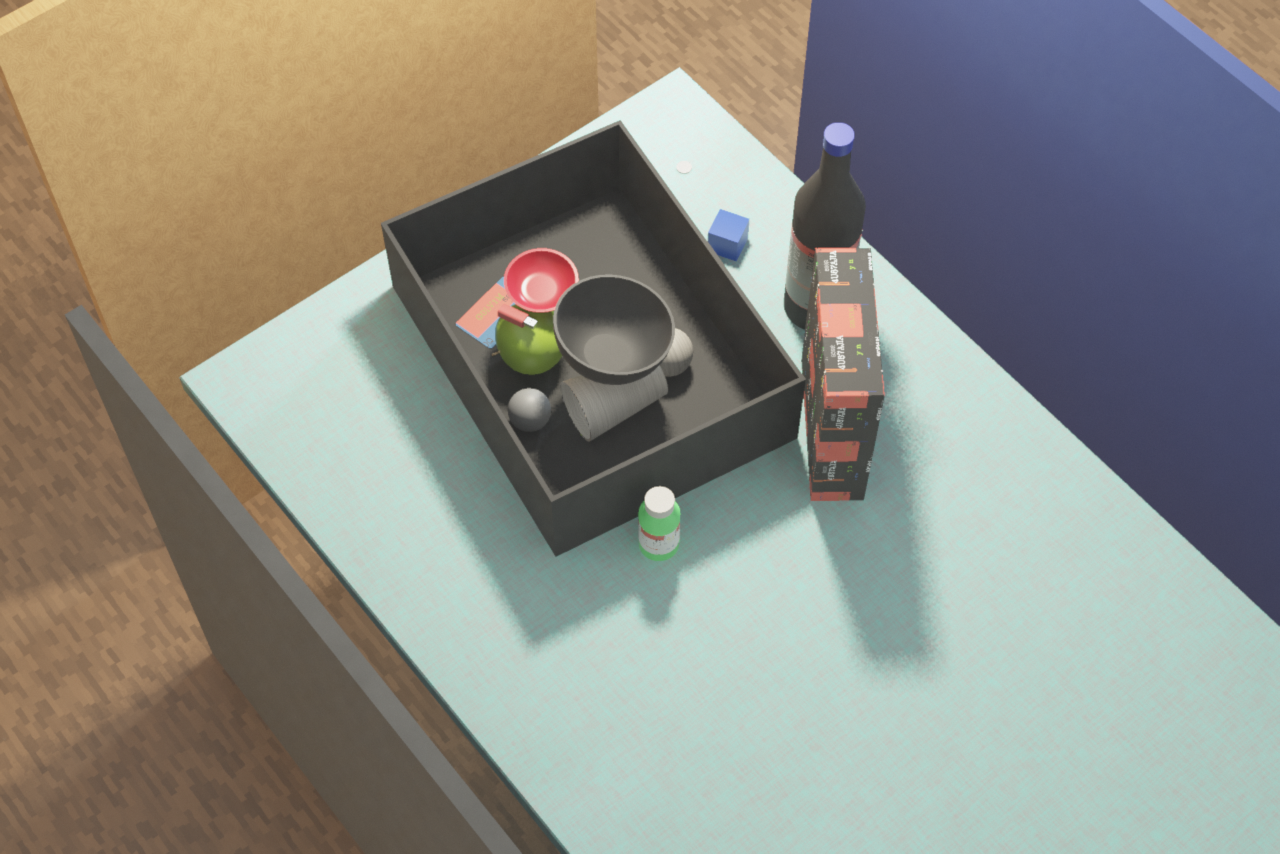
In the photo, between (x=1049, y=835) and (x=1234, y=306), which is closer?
(x=1049, y=835)

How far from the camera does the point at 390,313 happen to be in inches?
88.87

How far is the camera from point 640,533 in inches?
81.37

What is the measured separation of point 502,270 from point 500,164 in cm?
43.2

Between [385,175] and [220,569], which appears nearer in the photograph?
[220,569]

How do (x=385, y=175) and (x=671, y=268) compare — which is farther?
(x=385, y=175)

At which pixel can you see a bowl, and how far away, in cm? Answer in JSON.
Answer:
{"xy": [539, 279], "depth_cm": 217.9}

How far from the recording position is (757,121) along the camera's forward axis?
10.560ft

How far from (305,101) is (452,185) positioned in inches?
13.92

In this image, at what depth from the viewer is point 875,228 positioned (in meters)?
2.766

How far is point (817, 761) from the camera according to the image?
197.7 cm

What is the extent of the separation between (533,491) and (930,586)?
42.7 centimetres

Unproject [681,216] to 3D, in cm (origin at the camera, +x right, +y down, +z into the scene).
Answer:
(4.6, -23.2, 218.8)

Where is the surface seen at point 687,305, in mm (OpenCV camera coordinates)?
(54, -138, 2260)

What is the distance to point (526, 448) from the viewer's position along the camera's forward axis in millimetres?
2161

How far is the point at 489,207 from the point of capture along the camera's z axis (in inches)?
88.38

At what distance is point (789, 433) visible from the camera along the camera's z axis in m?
2.151

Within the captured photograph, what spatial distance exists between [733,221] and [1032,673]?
622mm
